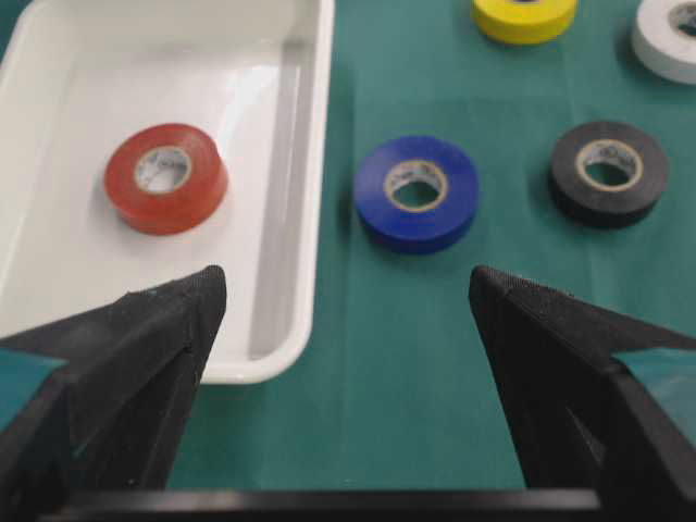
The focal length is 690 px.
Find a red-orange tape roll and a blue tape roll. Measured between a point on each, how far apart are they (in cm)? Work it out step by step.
Red-orange tape roll: pixel (165, 179), depth ≈ 44.8 cm
Blue tape roll: pixel (426, 228), depth ≈ 39.8 cm
Gap in the image plane ≈ 16.6 cm
Depth gap = 44.8 - 39.8 = 5.0 cm
Straight-line distance = √(gap in the image plane² + depth gap²) = √(16.6² + 5.0²) = 17.3 cm
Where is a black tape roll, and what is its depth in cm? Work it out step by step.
Location: (591, 201)
Opposite edges: (551, 174), (668, 174)
Apparent size = 668 - 551 = 117 px
Actual size ≈ 6.6 cm
Depth = focal length · actual size / apparent size = 690 · 6.6 / 117 = 38.9 cm
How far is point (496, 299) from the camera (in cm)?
14.3
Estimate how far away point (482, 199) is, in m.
0.426
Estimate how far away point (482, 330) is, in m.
0.156
